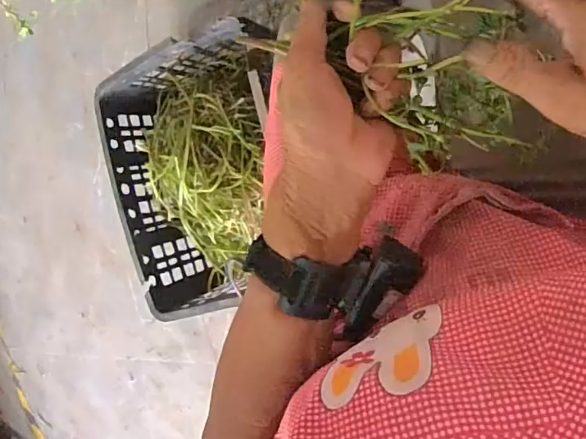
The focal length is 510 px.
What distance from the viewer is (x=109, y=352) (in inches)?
55.72

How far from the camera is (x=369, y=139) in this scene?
0.922 feet

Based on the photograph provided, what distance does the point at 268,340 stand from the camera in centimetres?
29.2

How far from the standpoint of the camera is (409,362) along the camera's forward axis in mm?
220

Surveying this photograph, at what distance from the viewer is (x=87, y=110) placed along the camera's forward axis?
4.392 ft

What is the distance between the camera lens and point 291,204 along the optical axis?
283 mm

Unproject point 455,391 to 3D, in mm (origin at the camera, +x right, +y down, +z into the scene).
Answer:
(63, 73, 195)

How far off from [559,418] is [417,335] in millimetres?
84

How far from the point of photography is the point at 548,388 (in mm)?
180

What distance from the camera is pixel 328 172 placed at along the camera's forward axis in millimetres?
276

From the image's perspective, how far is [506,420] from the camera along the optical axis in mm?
177

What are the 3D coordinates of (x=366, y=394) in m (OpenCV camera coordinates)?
(0.028, 0.079, 0.218)

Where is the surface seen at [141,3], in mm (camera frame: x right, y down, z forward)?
(-434, -535, 1216)
